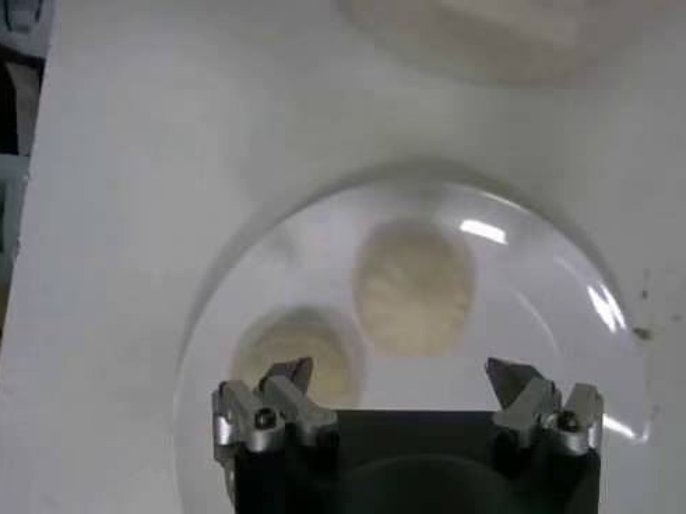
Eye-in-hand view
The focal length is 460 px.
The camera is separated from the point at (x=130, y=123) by 32.4cm.
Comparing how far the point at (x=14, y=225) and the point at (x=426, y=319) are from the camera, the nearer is the point at (x=426, y=319).
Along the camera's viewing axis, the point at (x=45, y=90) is 32.3cm out.
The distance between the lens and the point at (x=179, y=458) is 29.4cm.
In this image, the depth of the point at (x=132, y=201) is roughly 32.0cm.
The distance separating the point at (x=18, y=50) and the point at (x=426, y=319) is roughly 87.7cm.
